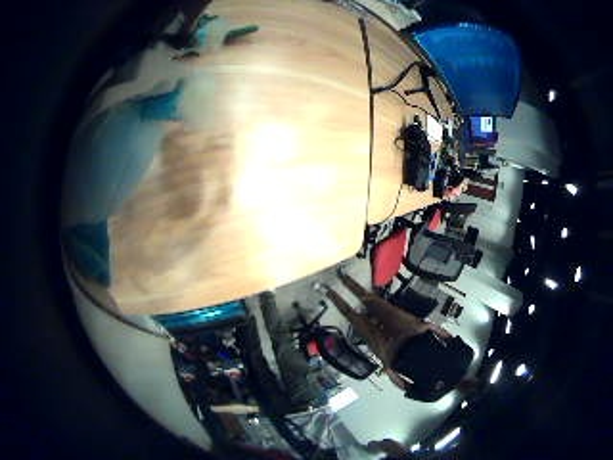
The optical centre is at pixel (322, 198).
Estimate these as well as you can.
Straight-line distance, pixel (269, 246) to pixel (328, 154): 16 cm.
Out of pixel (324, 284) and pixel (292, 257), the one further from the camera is pixel (324, 284).
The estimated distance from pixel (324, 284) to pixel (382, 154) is 137 cm.
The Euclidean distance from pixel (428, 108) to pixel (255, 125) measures 72 cm.
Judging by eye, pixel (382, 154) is 35 cm from the camera.
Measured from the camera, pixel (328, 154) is 21 cm away.
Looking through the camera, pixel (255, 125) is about 15 cm away.
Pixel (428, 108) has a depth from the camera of 45 cm.
